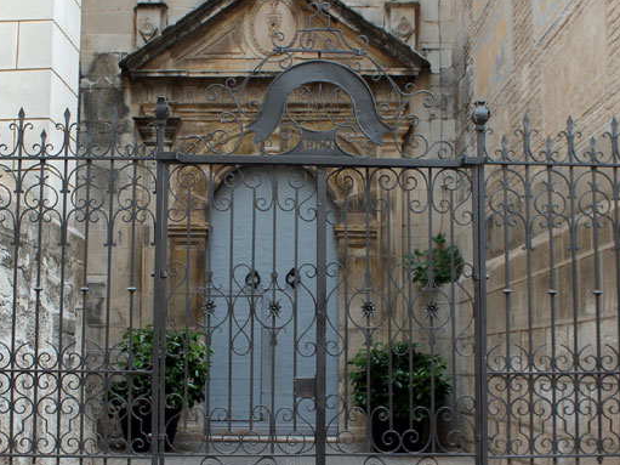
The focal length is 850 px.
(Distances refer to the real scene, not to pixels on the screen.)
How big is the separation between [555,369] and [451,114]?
5.18 metres

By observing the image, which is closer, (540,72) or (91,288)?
(540,72)

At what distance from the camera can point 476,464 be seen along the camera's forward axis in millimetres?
4033

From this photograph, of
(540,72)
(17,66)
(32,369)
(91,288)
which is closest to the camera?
(32,369)

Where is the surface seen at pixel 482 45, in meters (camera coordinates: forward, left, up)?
(7.92, -1.56, 1.70)

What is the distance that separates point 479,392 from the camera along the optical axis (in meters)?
4.00

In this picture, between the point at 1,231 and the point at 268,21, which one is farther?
the point at 268,21

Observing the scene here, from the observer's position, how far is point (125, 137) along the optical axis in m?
8.49

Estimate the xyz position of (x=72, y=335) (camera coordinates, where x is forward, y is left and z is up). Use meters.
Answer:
(5.36, 1.53, -0.66)

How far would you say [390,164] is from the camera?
13.6 feet

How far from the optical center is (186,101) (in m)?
8.53

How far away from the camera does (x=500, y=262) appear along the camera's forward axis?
268 inches

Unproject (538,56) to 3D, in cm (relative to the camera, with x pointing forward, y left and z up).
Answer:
(644, -168, 130)

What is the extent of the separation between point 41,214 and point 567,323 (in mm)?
3230

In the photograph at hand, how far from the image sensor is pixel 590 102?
5.38 metres

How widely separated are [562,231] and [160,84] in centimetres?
468

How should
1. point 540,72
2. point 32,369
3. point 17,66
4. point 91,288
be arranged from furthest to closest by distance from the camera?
1. point 91,288
2. point 540,72
3. point 17,66
4. point 32,369

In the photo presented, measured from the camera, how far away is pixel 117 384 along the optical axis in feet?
20.7

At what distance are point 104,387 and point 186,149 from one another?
4.51m

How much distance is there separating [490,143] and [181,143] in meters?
2.95

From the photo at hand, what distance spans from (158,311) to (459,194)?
492 cm

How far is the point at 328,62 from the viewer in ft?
13.8

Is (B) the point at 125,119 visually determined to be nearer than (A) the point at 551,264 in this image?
No
